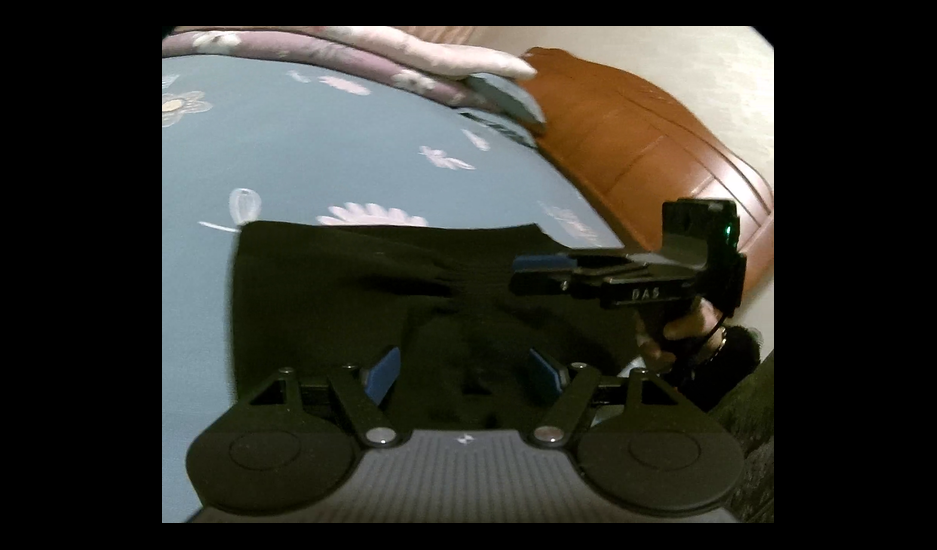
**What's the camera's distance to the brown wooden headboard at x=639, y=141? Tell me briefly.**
I'd estimate 86.8 cm.

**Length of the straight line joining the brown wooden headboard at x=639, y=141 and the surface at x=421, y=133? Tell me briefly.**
Roughly 88.0 cm in a straight line.

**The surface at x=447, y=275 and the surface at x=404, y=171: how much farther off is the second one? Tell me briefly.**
Roughly 16.5 cm.

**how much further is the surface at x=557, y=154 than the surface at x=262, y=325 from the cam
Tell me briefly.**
Around 99.3 cm, I think.

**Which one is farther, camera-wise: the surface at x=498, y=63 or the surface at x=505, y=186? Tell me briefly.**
The surface at x=498, y=63 is farther.

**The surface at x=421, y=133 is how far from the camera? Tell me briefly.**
55.6 cm or so.

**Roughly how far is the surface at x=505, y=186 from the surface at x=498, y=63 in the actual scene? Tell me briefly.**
Around 70.2 cm, point to point.

